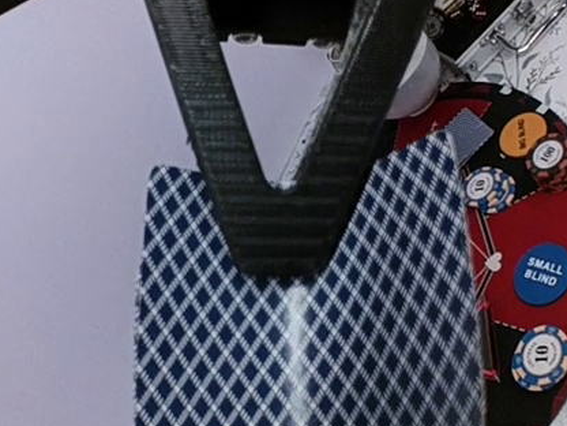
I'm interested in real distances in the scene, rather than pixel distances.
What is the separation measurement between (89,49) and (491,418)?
616 mm

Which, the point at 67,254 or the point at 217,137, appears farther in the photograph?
the point at 67,254

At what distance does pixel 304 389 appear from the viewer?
68 millimetres

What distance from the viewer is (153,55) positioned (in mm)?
613

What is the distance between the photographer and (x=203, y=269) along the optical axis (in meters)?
0.08

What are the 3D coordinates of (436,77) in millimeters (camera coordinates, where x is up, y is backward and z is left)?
(149, -476, -167)

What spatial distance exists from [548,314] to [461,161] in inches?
7.17

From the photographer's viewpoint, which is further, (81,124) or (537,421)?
(81,124)

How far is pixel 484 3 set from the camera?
0.50 metres

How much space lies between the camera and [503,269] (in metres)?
0.33

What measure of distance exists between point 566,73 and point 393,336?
418mm

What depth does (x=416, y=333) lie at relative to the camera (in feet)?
0.23

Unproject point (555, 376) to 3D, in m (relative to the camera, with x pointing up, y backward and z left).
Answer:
(-0.101, -0.243, -0.169)

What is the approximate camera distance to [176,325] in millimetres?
73

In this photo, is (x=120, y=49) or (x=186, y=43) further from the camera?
(x=120, y=49)

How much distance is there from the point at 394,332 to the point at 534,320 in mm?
279

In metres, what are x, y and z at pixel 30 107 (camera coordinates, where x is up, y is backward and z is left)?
(0.136, -0.527, 0.324)

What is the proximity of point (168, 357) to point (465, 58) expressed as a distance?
481mm

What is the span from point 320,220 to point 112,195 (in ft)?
1.82

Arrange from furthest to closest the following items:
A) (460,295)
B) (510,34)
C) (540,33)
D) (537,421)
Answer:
(510,34) → (540,33) → (537,421) → (460,295)

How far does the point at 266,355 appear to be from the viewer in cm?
7.1

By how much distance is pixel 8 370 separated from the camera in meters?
0.50

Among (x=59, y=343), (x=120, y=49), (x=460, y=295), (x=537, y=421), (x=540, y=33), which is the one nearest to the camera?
(x=460, y=295)
